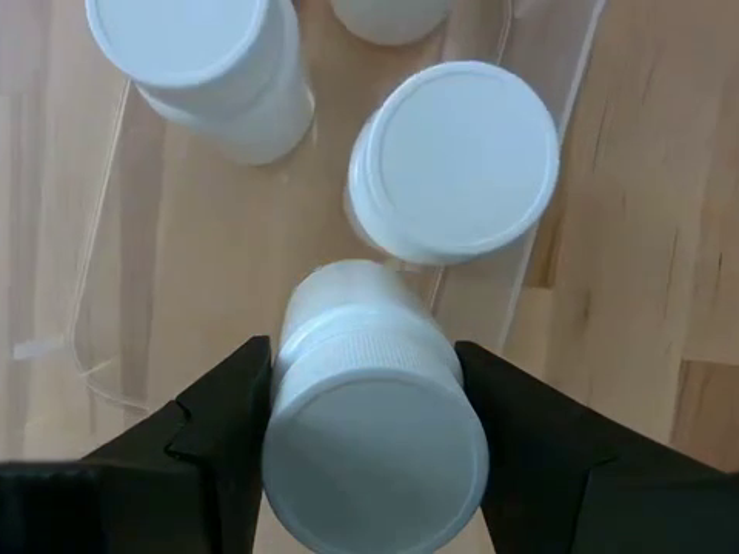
* **the spot at (414, 367) depth (from camera):** 0.08 metres
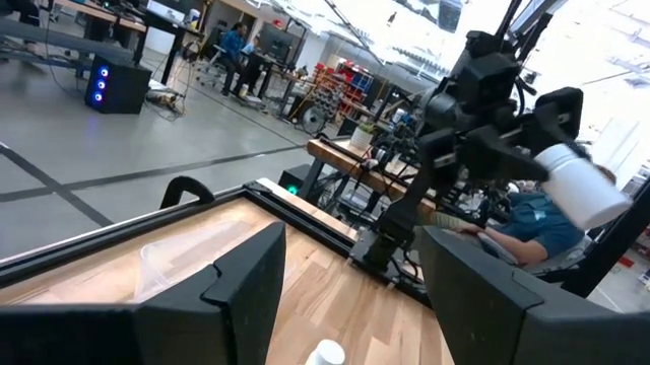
* **the spot at (629, 39) depth (from camera):** 3.90 metres
